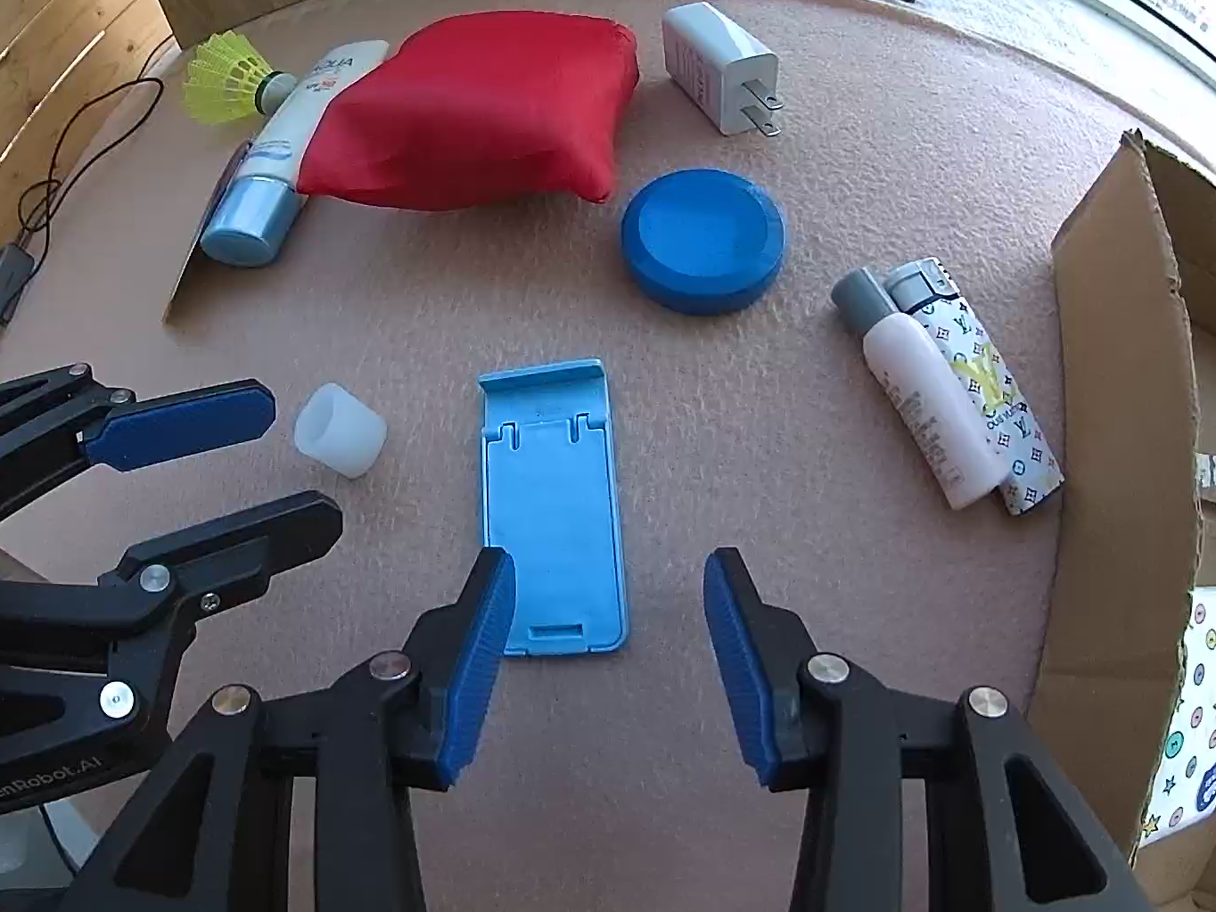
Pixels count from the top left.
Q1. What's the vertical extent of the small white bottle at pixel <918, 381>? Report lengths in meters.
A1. 0.020

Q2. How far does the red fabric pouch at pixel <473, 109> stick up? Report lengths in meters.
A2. 0.052

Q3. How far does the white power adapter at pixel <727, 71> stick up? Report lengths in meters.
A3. 0.035

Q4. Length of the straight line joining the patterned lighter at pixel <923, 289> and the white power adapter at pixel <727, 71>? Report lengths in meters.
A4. 0.095

